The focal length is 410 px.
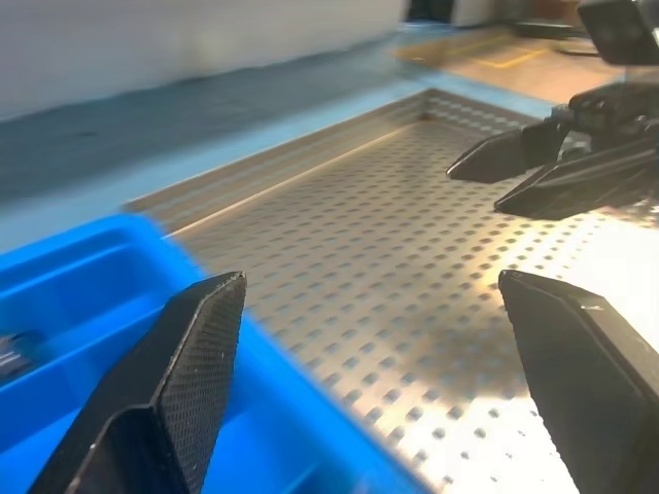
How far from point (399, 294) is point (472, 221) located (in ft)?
0.387

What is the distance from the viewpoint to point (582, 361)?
0.236ft

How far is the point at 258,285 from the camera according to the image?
28.5cm

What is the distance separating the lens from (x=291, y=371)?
0.170m

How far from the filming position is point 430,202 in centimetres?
37.5

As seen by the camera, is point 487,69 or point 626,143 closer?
point 626,143

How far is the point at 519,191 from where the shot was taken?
0.203 metres

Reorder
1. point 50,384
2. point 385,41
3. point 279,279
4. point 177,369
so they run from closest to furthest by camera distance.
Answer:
point 177,369
point 50,384
point 279,279
point 385,41

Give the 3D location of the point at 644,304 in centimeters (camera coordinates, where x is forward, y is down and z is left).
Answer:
(27.4, 3.6, -21.9)

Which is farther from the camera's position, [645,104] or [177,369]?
[645,104]

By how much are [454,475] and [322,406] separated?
0.263ft

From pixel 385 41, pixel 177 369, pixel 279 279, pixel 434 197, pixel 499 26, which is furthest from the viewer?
pixel 499 26

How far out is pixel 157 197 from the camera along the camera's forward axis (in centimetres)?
32.3

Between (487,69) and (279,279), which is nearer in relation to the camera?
(279,279)

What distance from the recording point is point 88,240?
0.771 ft

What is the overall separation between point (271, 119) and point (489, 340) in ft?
1.275

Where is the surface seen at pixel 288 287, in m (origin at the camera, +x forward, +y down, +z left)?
(0.284, 0.026, 0.027)

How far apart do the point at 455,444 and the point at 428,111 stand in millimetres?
428

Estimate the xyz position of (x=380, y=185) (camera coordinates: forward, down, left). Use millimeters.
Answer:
(397, -64, -52)

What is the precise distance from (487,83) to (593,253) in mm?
442

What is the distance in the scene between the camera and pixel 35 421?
18.9 centimetres

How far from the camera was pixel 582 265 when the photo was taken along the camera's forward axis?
308 millimetres
